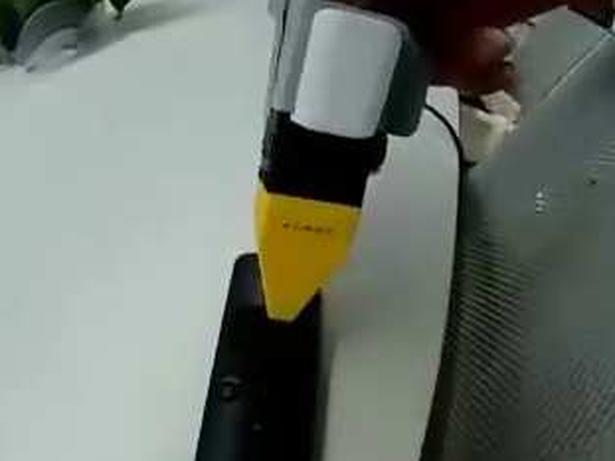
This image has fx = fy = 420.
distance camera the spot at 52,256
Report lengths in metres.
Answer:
0.189 m.
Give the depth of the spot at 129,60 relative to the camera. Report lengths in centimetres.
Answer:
Around 42.0 cm.
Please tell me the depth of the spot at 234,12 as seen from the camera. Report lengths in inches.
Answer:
Roughly 24.0 in from the viewpoint.
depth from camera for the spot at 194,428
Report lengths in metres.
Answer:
0.131 m.
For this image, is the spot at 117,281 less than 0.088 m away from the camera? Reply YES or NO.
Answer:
NO
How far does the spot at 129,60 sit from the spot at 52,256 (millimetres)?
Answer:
Best guess: 319 mm.
